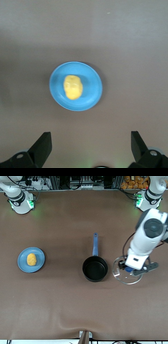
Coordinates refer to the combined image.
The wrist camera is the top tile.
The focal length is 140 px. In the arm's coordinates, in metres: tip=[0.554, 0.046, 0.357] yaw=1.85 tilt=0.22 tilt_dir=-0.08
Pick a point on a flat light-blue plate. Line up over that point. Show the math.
Flat light-blue plate: at (90, 93)
Where the gripper would land: (103, 69)
Gap right in the picture: about -0.052 m
Gap up in the picture: about -0.092 m
Picture right, in the arm's axes = (cos(yaw), sin(yaw)) = (cos(1.85), sin(1.85)) = (-0.276, 0.961)
Picture up, in the arm's axes = (-sin(yaw), cos(yaw)) = (-0.961, -0.276)
Move = gap right * picture right + gap up * picture up = -0.052 * (-0.276, 0.961) + (-0.092) * (-0.961, -0.276) = (0.103, -0.025) m
Target = tip + move = (0.554, 0.046) + (0.103, -0.025) = (0.657, 0.021) m
Distance to move = sqrt(0.103^2 + (-0.025)^2) = 0.106 m
Lined up before the move (within 0.02 m)? 0.106 >= 0.02, so no
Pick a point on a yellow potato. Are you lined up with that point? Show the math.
Yellow potato: at (73, 87)
Where the gripper would land: (103, 69)
Gap right in the picture: about -0.107 m
Gap up in the picture: about -0.050 m
Picture right, in the arm's axes = (cos(yaw), sin(yaw)) = (cos(1.85), sin(1.85)) = (-0.276, 0.961)
Picture up, in the arm's axes = (-sin(yaw), cos(yaw)) = (-0.961, -0.276)
Move = gap right * picture right + gap up * picture up = -0.107 * (-0.276, 0.961) + (-0.050) * (-0.961, -0.276) = (0.078, -0.089) m
Target = tip + move = (0.554, 0.046) + (0.078, -0.089) = (0.632, -0.043) m
Distance to move = sqrt(0.078^2 + (-0.089)^2) = 0.118 m
Lined up (within 0.02 m)? 0.118 >= 0.02, so no
